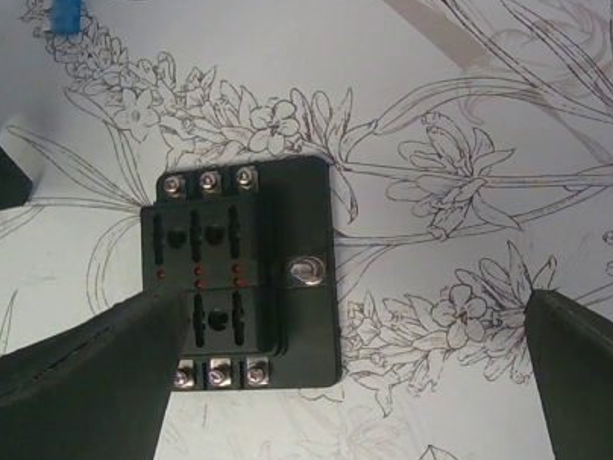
Of point (178,384) and point (603,187), the one sitting further away is point (178,384).
distance from point (302,254) to point (169,245) is roughly 0.05 meters
The camera is separated from point (518,365) by 0.20 meters.
When point (530,56) and point (610,456) are compared by camera distance, the farther is point (530,56).
From the viewpoint of this photo, point (302,254) is 0.22 meters away.
From where the picture was taken, point (169,245) is about 0.22 meters away.
From point (610,456) to point (603,187) it is 0.12 meters.
